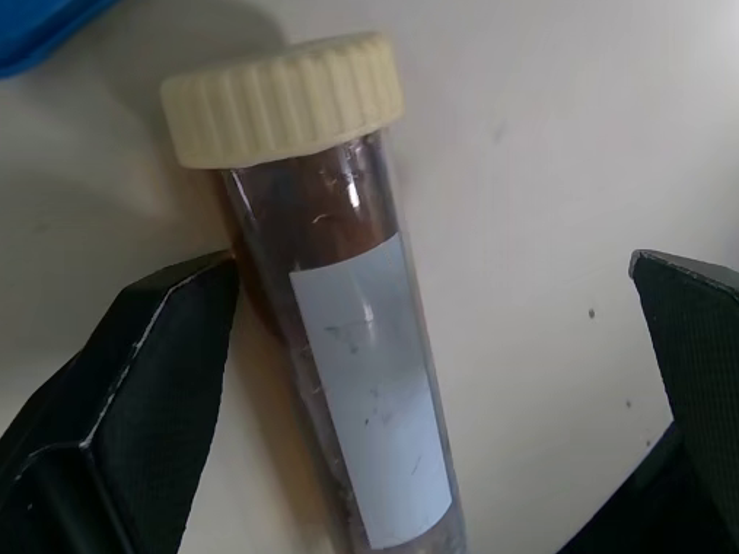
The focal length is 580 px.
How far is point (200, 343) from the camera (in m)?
0.086
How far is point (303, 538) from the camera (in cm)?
12.5
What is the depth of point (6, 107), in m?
0.085
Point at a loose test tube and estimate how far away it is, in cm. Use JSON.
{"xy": [347, 349], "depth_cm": 9.3}
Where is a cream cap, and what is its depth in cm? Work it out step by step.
Position in the image: (282, 96)
Edge pixels: (170, 132), (398, 75)
Apparent size = sqrt((398 - 170)^2 + (132 - 75)^2) = 235 px
Physical size: about 3.5 cm
Depth = focal length * physical size / apparent size = 580 * 3.5 / 235 = 8.6 cm
